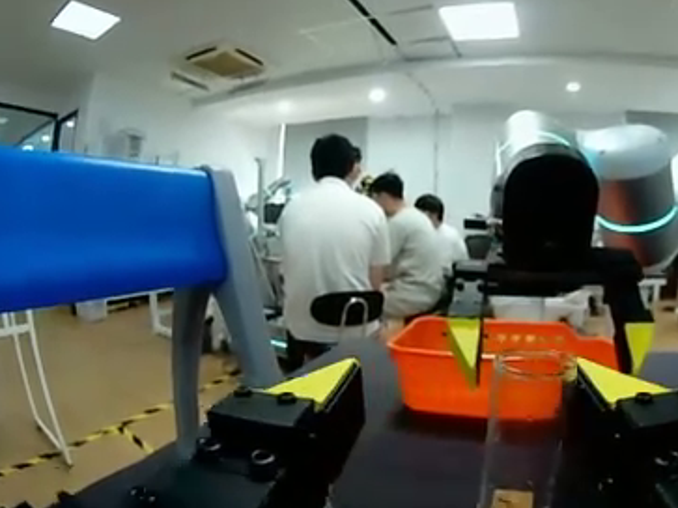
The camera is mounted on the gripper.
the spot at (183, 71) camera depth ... 4.00 m
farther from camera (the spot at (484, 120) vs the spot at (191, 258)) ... the spot at (484, 120)
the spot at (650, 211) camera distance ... 0.32 m
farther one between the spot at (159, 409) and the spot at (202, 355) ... the spot at (202, 355)
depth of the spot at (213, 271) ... 0.23 m
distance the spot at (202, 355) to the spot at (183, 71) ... 3.09 m
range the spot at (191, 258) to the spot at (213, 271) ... 0.02 m
